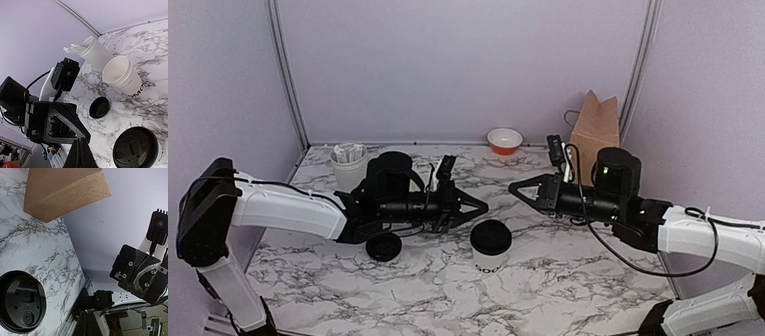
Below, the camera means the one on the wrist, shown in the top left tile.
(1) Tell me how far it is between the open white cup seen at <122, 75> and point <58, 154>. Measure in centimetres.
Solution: 47.9
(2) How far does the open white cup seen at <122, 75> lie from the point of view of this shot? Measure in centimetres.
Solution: 27.4
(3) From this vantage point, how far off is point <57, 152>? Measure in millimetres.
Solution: 515
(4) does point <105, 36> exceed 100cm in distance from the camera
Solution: No
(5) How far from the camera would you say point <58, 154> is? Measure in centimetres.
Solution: 50.7
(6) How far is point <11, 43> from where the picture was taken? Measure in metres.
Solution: 0.615
